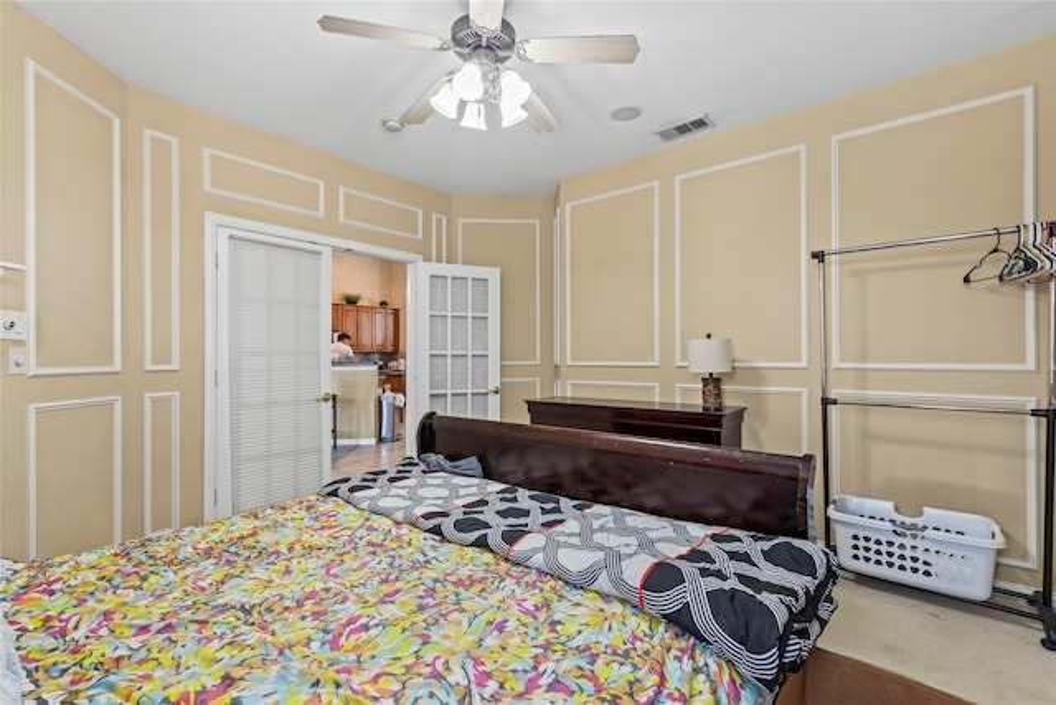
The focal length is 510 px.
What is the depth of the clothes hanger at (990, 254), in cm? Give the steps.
Endpoints: (1000, 229), (964, 284)
Physical size ~ 33.3 cm
Apparent size = sqrt((1000 - 964)**2 + (284 - 229)**2) = 66 px
Depth = focal length * physical size / apparent size = 510 * 33.3 / 66 = 257.3 cm
